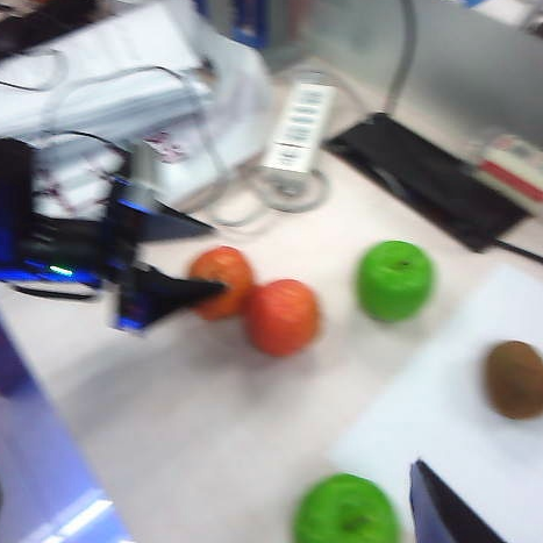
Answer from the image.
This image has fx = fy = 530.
Q1. Which side of the kiwi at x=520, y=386 would I tap, right or left as seen in the image, to move it farther from the apple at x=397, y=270?
A1. left

Q2. If you kept only the pixel columns with index above width / 2, would the apple still be visible?
A2. yes

Q3. If you pan a magnifier downward starting at the photo's top edge, which of the apple or the kiwi does it pass over first?
A3. the apple

